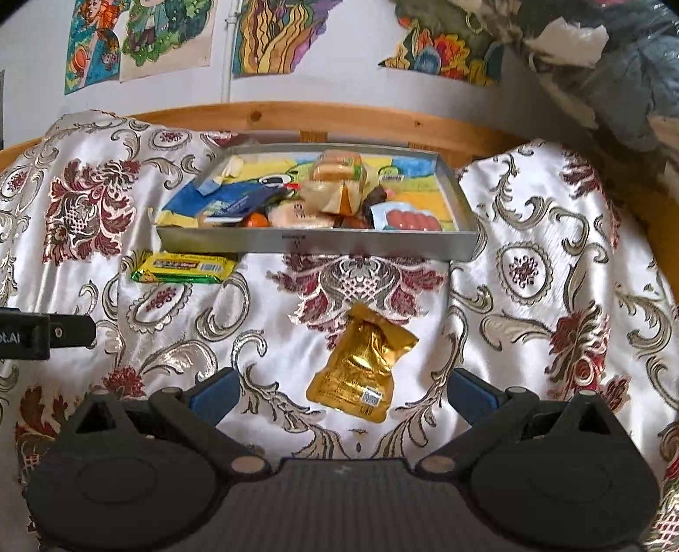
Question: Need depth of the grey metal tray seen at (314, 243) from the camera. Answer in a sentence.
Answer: The estimated depth of the grey metal tray seen at (314, 243) from the camera is 31.8 centimetres.

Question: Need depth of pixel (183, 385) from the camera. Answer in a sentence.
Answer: The estimated depth of pixel (183, 385) from the camera is 22.6 centimetres.

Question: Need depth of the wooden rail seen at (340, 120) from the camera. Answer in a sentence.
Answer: The estimated depth of the wooden rail seen at (340, 120) from the camera is 50.9 centimetres.

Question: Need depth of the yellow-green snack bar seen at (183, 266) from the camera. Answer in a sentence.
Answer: The estimated depth of the yellow-green snack bar seen at (183, 266) from the camera is 31.3 centimetres.

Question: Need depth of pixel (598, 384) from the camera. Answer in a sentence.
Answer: The estimated depth of pixel (598, 384) from the camera is 14.7 centimetres.

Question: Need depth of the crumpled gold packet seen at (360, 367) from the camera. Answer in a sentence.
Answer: The estimated depth of the crumpled gold packet seen at (360, 367) from the camera is 24.0 centimetres.

